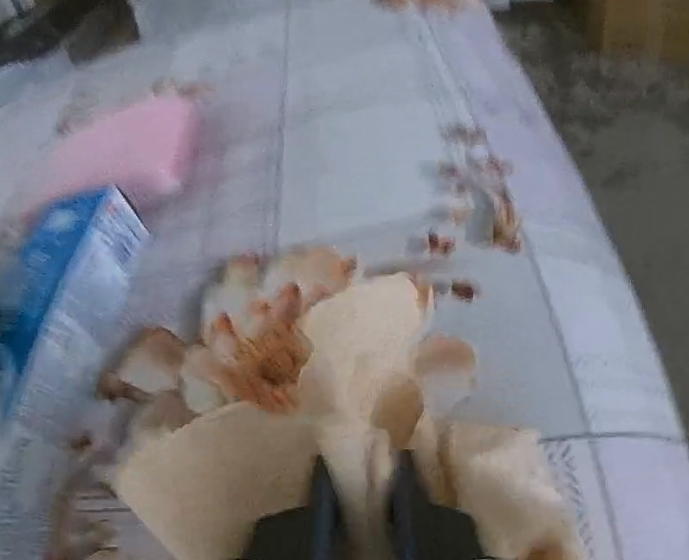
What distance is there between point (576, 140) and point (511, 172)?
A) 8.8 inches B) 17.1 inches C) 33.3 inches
C
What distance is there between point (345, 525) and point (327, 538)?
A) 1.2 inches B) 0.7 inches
B
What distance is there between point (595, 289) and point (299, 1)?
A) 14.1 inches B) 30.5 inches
A
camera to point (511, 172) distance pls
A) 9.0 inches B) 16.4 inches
A
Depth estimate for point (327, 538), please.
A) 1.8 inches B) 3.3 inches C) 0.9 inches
B
